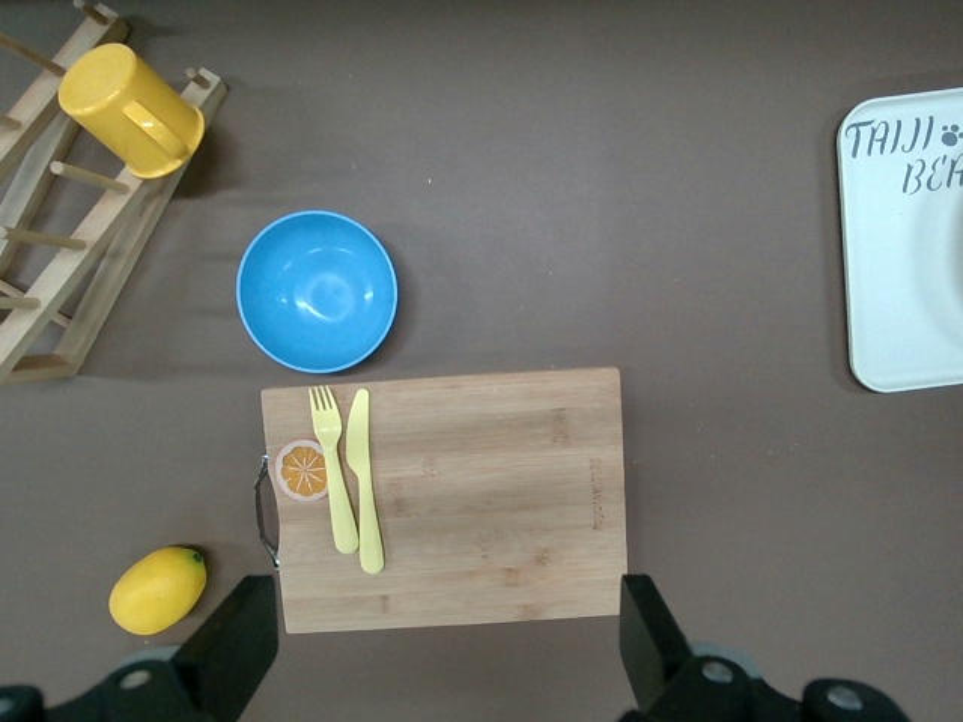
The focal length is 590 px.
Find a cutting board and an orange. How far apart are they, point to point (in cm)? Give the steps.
Cutting board: at (500, 470), depth ≈ 54.0 cm
Orange: at (298, 470), depth ≈ 53.7 cm
Difference in the image plane ≈ 18.6 cm
Depth difference = 54.0 - 53.7 = 0.3 cm
Straight-line distance = √(difference in the image plane² + depth difference²) = √(18.6² + 0.3²) = 18.6 cm
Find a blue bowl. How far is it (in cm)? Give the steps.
Location: (316, 277)
Edges: (316, 211), (316, 372)
Span in the image = 372 - 211 = 161 px
True span ≈ 13.5 cm
Distance = focal length × true span / span in the image = 590 × 13.5 / 161 = 49.5 cm
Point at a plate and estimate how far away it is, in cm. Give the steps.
Location: (897, 143)
Edges: (899, 97), (899, 390)
Span in the image = 390 - 97 = 293 px
True span ≈ 26.6 cm
Distance = focal length × true span / span in the image = 590 × 26.6 / 293 = 53.6 cm
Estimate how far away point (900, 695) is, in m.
0.57
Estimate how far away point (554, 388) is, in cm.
53.3
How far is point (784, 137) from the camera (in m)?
0.53
